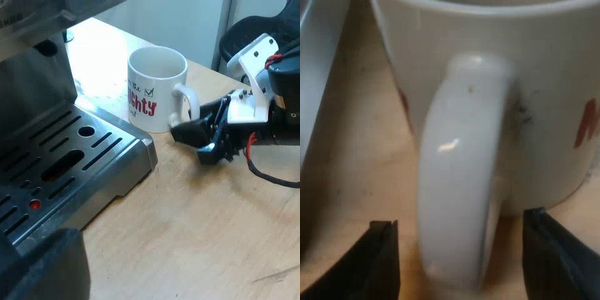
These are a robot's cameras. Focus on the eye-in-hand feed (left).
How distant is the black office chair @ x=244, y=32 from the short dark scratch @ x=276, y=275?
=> 41.2 in
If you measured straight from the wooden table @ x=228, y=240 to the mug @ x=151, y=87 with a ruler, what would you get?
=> 8.5 in
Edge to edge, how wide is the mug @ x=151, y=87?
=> 3.4 in
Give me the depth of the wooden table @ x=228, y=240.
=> 17.8 in
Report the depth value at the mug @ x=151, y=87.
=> 20.0 in
